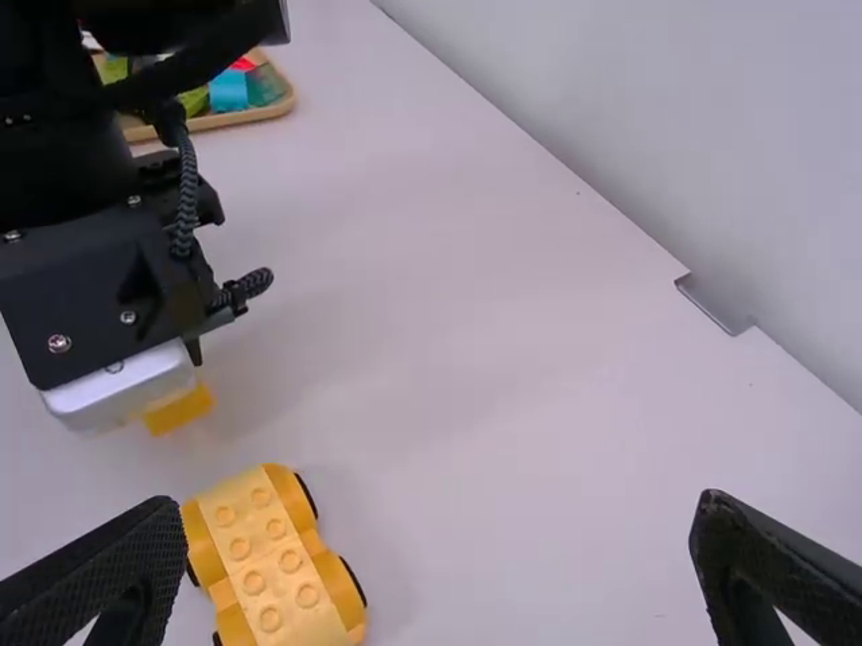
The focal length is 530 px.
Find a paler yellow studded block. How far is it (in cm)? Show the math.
Location: (279, 588)
Endpoints: (207, 590), (328, 548)
Span in the image = √((328 - 207)² + (590 - 548)²) = 128 px
Actual span ≈ 5.4 cm
Distance = focal length · actual span / span in the image = 530 · 5.4 / 128 = 22.4 cm
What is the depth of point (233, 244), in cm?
38.5
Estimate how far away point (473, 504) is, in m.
0.29
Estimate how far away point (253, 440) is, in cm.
29.4
